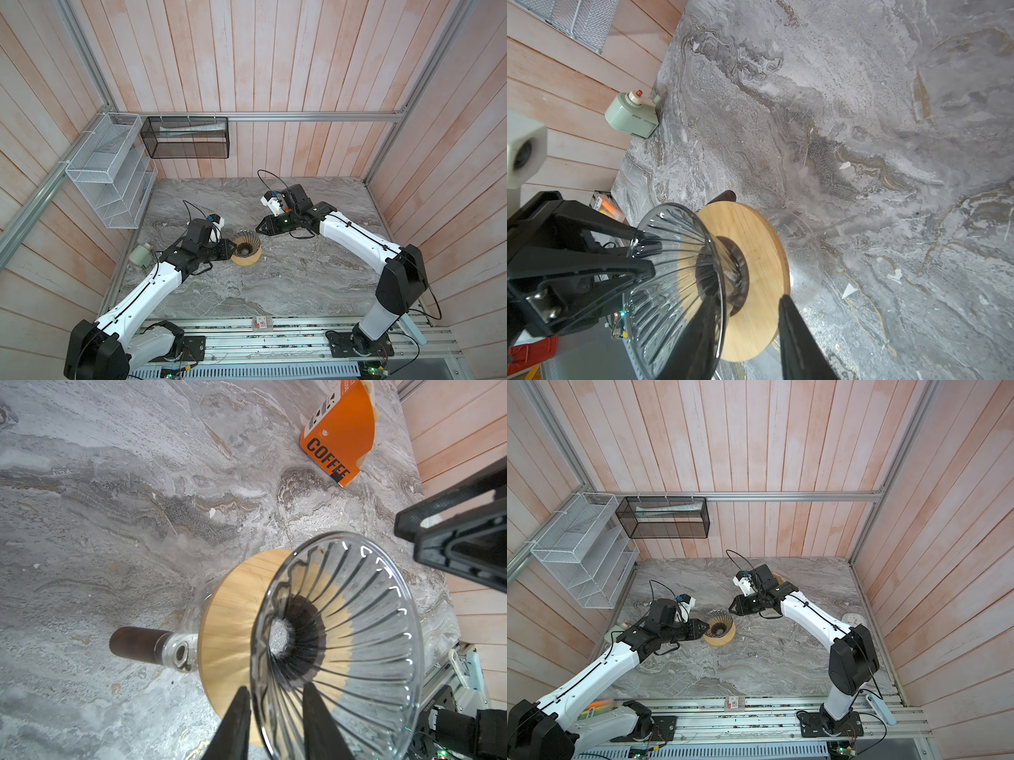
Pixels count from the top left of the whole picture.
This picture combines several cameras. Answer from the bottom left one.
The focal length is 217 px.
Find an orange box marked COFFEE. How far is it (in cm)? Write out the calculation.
Location: (338, 437)
Edge pixels: (322, 403), (374, 445)
Apparent span = √((374 - 322)² + (445 - 403)²) = 67 px
Actual span ≈ 9.6 cm
Distance = focal length × actual span / apparent span = 217 × 9.6 / 67 = 31.1 cm
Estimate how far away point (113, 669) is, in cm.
19.2
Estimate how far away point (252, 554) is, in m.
0.286
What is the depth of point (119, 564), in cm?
20.7
